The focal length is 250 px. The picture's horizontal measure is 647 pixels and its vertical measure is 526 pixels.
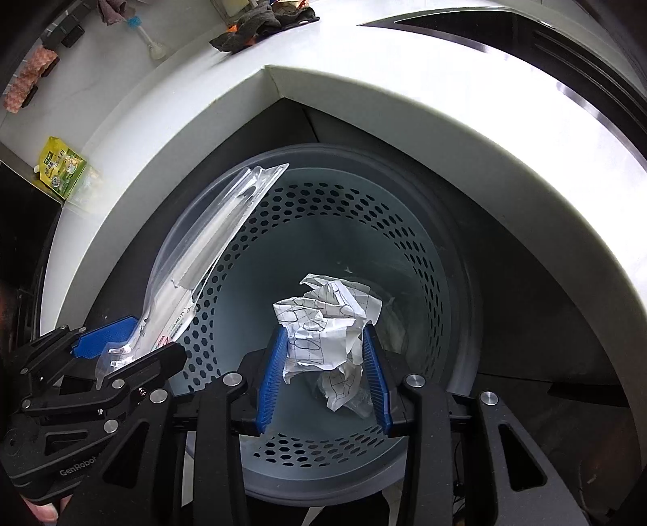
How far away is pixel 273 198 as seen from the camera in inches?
8.91

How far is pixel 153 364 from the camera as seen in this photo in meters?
0.10

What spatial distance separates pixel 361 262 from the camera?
32.0 cm

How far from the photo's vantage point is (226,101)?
0.15 meters

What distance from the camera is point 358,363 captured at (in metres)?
0.12

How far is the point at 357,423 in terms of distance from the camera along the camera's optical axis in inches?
8.23

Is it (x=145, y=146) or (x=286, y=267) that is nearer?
(x=145, y=146)

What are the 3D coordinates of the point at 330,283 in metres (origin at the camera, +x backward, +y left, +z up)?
(-0.128, -0.003, -0.004)

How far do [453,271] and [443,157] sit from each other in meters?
0.06

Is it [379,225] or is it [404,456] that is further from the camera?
[379,225]

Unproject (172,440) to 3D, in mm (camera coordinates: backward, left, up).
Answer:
(-51, 45, -49)

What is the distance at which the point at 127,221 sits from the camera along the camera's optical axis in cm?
15.8

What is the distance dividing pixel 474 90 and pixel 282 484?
24.2cm

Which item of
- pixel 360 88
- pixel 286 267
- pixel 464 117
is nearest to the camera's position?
pixel 464 117

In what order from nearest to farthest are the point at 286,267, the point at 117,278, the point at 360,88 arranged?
the point at 360,88, the point at 117,278, the point at 286,267

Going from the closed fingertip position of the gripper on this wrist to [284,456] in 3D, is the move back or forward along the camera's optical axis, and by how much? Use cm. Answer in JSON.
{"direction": "forward", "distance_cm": 3.1}

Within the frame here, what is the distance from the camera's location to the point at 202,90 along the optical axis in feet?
0.53

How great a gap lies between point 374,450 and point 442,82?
207 mm

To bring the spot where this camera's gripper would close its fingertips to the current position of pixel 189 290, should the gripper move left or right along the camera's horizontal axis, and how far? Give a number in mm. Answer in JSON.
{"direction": "left", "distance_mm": 84}

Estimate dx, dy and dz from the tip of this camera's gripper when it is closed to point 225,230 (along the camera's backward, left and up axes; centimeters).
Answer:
(-2.2, 6.6, 6.6)

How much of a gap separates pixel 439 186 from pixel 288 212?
162 mm

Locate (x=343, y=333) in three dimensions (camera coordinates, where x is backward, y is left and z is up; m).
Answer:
(-0.117, -0.009, -0.028)

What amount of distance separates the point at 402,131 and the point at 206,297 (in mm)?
244

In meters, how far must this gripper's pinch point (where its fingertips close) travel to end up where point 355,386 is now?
0.03

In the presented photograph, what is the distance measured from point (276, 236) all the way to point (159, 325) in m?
0.17

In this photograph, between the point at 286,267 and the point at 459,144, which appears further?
the point at 286,267

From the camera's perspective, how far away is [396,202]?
15.9cm
